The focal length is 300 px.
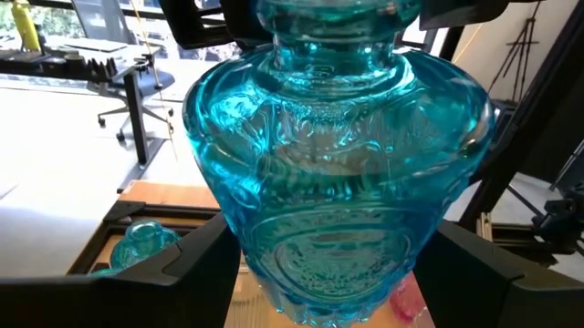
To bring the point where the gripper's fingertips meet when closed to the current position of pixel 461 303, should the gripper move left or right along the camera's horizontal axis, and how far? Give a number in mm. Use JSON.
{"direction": "right", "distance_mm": 31}

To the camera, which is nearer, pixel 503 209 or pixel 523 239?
pixel 523 239

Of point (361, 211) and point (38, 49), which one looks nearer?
point (361, 211)

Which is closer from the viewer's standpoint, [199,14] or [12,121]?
[199,14]

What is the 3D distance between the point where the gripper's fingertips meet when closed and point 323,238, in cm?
3.7

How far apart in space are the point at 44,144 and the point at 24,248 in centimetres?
108.8

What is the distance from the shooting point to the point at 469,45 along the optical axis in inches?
113.33

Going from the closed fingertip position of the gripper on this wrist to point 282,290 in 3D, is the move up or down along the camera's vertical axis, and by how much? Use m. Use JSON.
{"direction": "down", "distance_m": 0.019}

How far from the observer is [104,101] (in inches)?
115.19

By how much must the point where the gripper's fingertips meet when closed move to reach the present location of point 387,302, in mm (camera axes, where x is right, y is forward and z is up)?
(102, 246, -145)

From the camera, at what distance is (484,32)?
9.250 ft

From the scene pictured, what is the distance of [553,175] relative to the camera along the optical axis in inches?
103.18

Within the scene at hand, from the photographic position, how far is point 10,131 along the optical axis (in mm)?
2256

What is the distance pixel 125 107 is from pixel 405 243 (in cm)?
296.8

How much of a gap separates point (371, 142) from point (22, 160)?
268.1 centimetres

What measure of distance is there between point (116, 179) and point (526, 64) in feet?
12.735

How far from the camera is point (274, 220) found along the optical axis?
0.229 ft

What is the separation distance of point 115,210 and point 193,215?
0.154m

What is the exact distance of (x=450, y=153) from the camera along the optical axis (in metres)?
0.067

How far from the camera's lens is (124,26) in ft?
7.667

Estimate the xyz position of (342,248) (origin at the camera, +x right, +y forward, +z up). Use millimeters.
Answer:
(12, 75, -21)

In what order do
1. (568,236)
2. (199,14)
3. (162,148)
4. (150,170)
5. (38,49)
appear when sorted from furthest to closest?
(162,148) > (150,170) > (38,49) > (568,236) > (199,14)

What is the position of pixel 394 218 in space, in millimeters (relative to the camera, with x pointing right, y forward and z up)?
(23, 69, -12)

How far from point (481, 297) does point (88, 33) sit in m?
2.911

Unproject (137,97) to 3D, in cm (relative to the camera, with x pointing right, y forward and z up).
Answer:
(-103.1, 192.2, 45.4)

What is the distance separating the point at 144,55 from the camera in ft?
6.172

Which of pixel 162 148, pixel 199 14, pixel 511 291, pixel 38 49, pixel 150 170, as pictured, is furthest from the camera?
pixel 162 148
